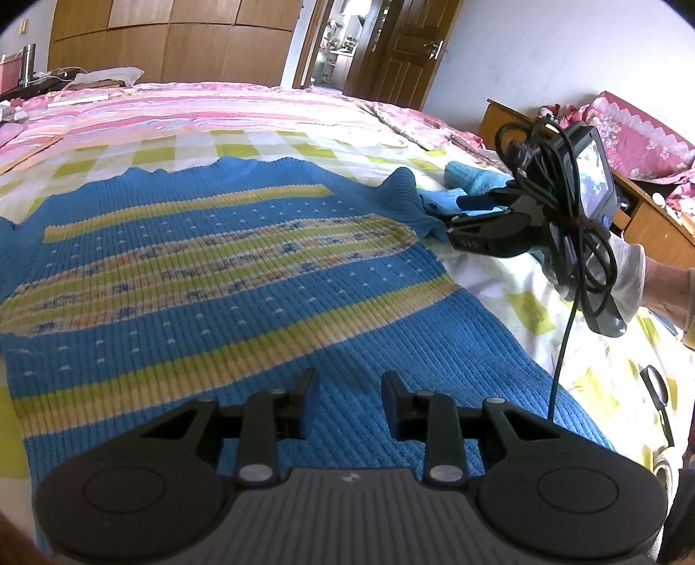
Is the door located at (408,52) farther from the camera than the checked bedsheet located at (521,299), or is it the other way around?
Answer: The door.
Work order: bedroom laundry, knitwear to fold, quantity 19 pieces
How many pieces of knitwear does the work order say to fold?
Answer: 19 pieces
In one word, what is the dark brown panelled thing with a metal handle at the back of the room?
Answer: Door
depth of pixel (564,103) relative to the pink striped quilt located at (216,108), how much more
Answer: 31.8 inches.
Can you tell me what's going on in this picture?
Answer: A striped knitted garment is spread out on a bed in front of a dark gripper, while a gloved hand at the right holds another black device with a coiled cable.
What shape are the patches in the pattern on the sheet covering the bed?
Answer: The patches are squares, laid out in a checked pattern.
